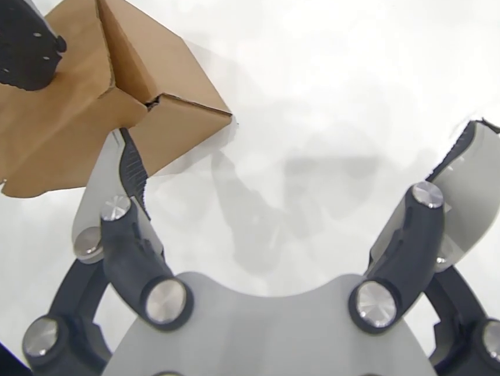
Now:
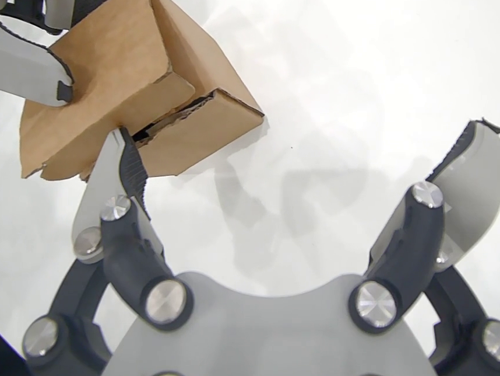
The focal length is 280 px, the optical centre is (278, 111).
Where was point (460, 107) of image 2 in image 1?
[406, 72]
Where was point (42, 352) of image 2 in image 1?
on the gripper
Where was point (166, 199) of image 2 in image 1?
hidden
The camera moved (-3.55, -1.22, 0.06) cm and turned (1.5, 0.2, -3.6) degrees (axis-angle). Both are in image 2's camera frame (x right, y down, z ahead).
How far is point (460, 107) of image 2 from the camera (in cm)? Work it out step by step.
Match in image 1: (406, 72)
Lens distortion: too large to triangulate
Depth by eye ≈ 17.2 cm
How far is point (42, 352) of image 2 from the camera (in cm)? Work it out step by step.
Match in image 1: it moves with the camera, so can't triangulate
Depth by eye ≈ 5.5 cm
